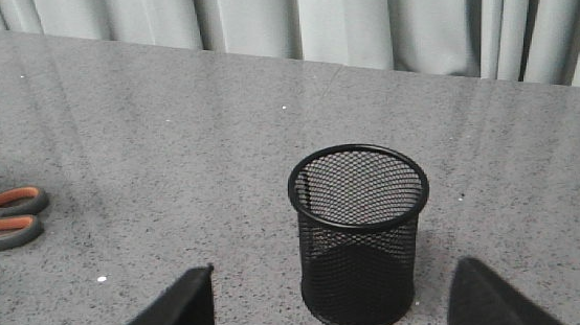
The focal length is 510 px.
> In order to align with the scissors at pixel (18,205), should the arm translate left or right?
Hmm, left.
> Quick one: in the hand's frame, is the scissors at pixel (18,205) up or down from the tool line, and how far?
You'd move 12.4 cm down.
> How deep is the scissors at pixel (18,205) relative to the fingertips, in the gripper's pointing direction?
Approximately 31.3 cm.
